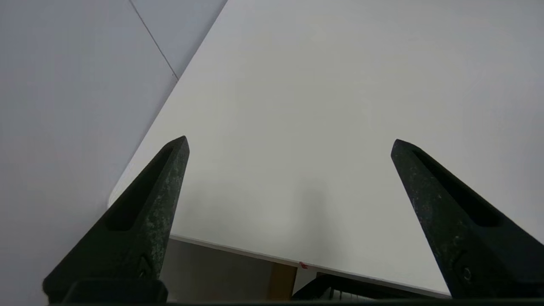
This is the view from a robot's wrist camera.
* **the spot at pixel <541, 165> depth estimate:** 20.1 cm.
* **camera distance difference the spot at pixel <186, 75> vs the spot at pixel <330, 142>:** 11.4 cm.
* **3D dist the spot at pixel <70, 110> to the spot at pixel <143, 267>:** 22.2 cm.
* **the spot at pixel <143, 267> depth from viewpoint:** 7.4 cm.
* **distance camera to the spot at pixel <70, 230>:** 24.3 cm.
